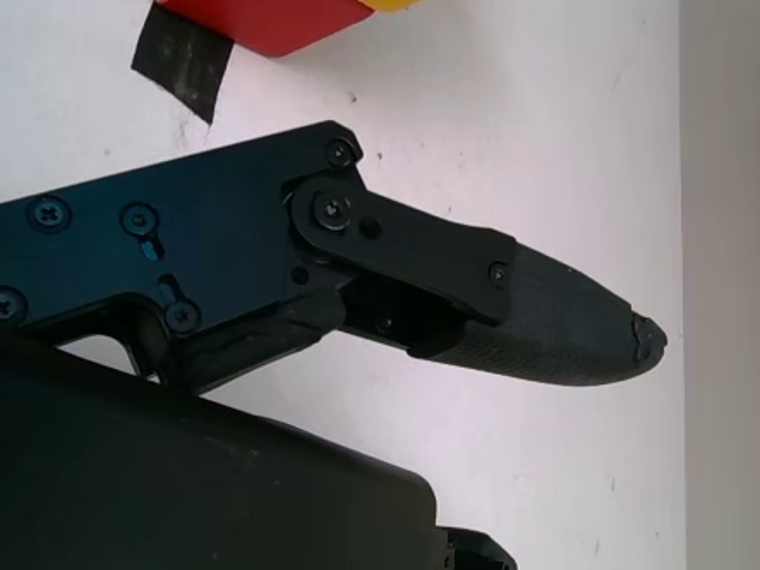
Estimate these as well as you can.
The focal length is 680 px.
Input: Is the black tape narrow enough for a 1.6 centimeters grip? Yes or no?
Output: no
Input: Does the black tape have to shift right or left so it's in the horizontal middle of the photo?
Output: right
